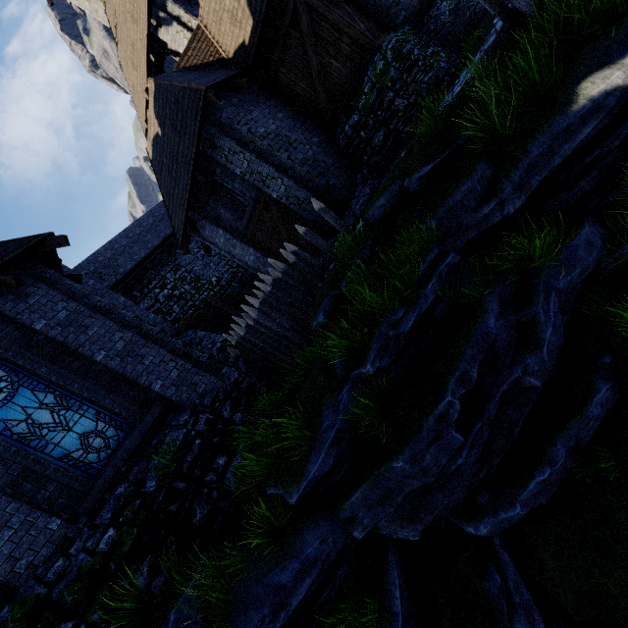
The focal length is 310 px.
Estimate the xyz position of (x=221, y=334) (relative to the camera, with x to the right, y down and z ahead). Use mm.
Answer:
(-6700, 1453, 22688)

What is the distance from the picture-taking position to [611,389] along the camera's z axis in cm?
536

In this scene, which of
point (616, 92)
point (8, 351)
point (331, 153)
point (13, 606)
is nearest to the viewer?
point (616, 92)

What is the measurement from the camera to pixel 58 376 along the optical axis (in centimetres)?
716

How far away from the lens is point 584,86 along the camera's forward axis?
465cm

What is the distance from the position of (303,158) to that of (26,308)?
8.81 m

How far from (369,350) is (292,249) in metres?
4.52

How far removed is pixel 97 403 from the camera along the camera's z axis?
754cm

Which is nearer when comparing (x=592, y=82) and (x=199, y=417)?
(x=592, y=82)

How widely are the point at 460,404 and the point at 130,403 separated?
23.3 ft

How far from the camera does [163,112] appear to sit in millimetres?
11531

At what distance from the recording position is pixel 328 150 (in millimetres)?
11578

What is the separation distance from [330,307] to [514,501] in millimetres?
4775

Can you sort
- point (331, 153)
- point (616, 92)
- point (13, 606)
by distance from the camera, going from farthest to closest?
point (331, 153), point (13, 606), point (616, 92)

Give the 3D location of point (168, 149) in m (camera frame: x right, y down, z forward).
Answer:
(-5.67, -6.39, 12.21)

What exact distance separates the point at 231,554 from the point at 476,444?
15.9 feet

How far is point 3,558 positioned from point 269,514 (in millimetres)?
4553

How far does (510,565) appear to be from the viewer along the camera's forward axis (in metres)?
5.35

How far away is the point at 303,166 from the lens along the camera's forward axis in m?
10.4

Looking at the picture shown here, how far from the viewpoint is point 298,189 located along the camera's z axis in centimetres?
1083

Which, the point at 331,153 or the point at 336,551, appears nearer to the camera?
the point at 336,551

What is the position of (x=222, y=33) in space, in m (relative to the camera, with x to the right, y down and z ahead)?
(-3.39, -10.34, 11.59)

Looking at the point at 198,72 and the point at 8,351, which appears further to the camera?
the point at 198,72
